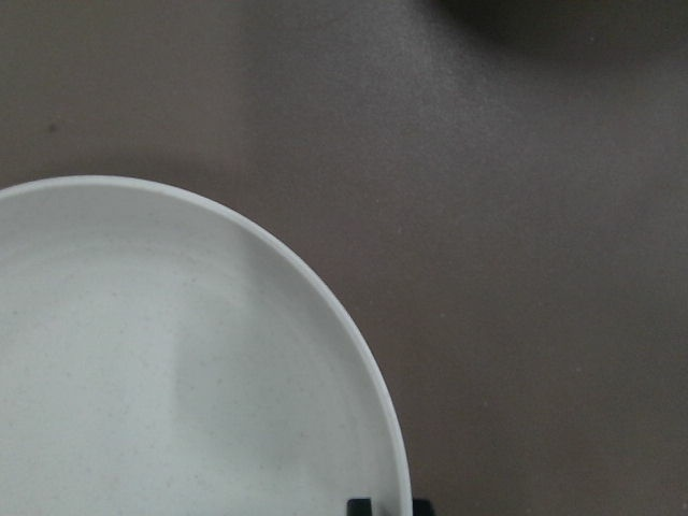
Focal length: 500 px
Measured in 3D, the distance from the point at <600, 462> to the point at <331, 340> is 3.7 inches.
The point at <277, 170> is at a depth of 6.9 inches.
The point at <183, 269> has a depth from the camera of 6.6 inches.
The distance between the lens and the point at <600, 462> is 6.3 inches.
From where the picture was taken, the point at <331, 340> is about 6.3 inches away.
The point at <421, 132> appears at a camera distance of 6.8 inches.
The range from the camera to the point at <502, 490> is 6.4 inches.
